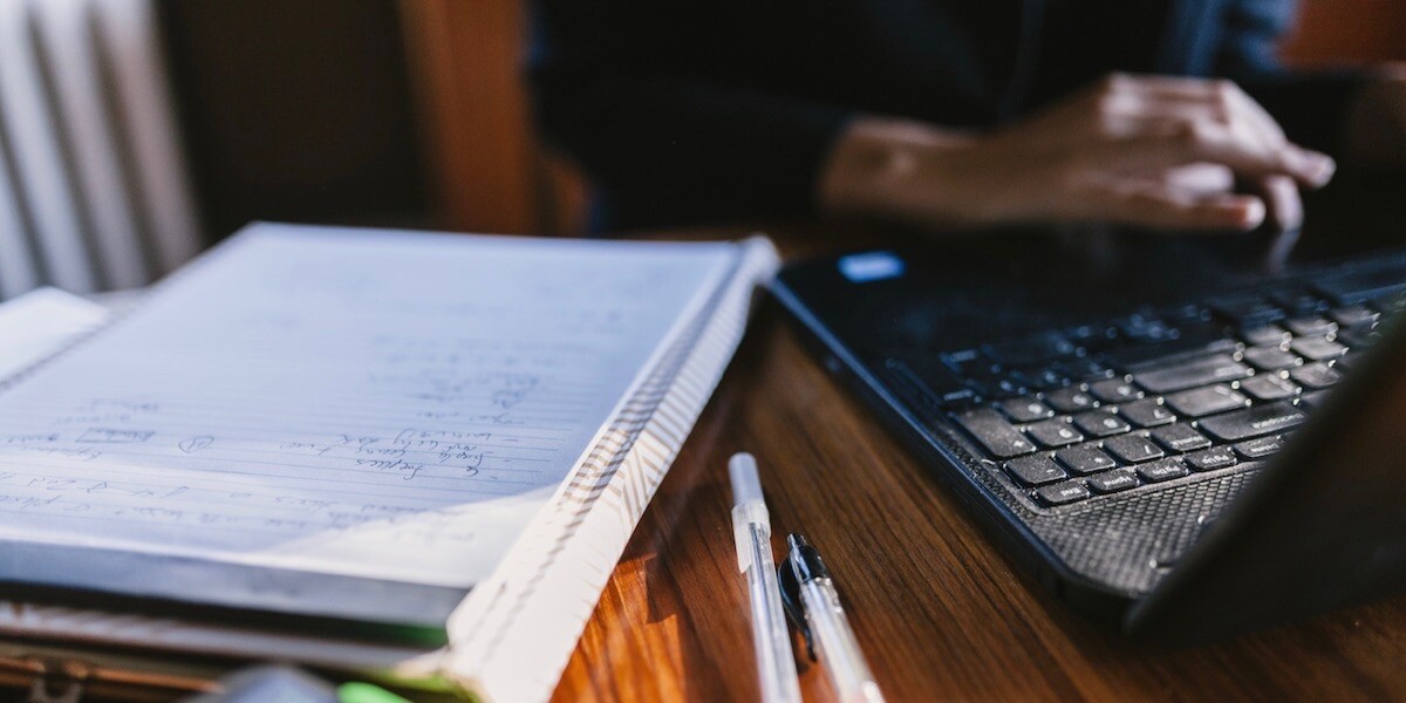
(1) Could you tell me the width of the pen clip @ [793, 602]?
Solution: The width of the pen clip @ [793, 602] is 0.005 meters.
